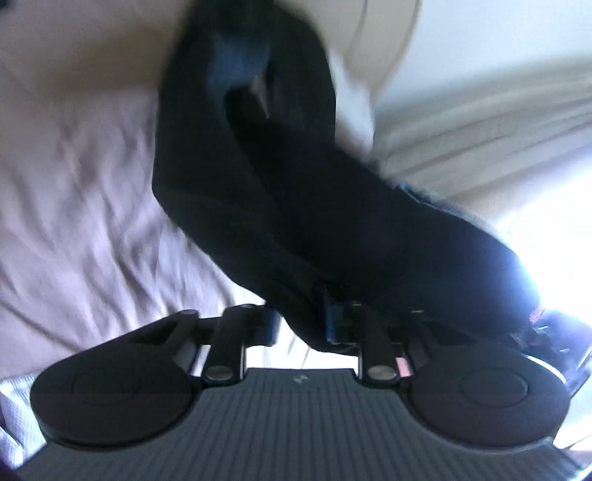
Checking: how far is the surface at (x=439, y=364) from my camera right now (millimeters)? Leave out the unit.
62

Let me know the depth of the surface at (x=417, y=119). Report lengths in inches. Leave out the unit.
38.3

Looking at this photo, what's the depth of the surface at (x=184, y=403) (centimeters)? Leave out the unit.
5.0

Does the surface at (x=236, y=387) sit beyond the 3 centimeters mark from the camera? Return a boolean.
true

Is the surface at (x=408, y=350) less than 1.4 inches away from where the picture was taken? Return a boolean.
false

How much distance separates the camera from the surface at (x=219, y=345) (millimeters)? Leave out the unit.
76

